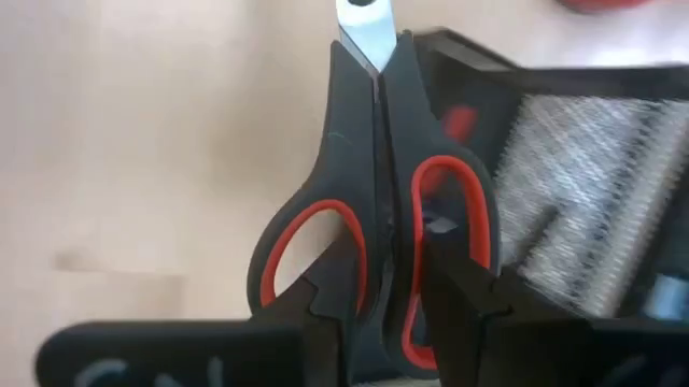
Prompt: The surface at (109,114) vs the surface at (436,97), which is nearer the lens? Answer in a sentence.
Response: The nearer to the camera, of the surface at (109,114) and the surface at (436,97), is the surface at (109,114).

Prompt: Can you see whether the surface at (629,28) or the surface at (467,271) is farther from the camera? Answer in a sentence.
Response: Comparing the surface at (467,271) and the surface at (629,28), the more distant object is the surface at (629,28).

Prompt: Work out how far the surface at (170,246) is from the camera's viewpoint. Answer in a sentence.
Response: The distance between the lens and the surface at (170,246) is 15.6 cm.

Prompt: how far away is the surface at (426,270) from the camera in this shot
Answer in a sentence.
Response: The distance between the lens and the surface at (426,270) is 7.4 cm.

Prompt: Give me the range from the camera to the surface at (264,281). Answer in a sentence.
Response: Relative to the camera, the surface at (264,281) sits at a depth of 9.9 cm.

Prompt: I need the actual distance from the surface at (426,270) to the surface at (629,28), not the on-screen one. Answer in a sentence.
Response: The distance from the surface at (426,270) to the surface at (629,28) is 29.3 cm.

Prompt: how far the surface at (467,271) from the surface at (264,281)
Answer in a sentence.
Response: Measured point to point, the surface at (467,271) and the surface at (264,281) are 5.6 cm apart.

